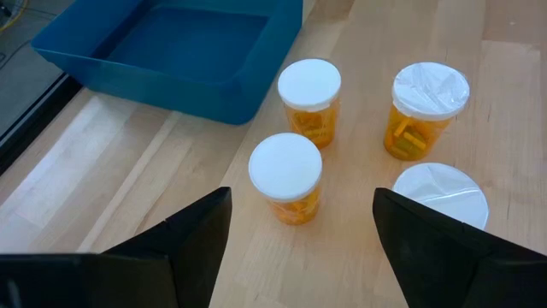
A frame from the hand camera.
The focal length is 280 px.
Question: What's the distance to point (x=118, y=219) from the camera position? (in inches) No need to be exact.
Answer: 10 in

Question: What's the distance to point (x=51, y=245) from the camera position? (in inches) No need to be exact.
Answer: 9 in

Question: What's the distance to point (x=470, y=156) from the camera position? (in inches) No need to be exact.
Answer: 9 in

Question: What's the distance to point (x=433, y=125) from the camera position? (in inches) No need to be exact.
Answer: 7 in

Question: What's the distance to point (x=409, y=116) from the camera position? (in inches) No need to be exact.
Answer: 7 in

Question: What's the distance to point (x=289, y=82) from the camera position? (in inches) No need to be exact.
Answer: 8 in

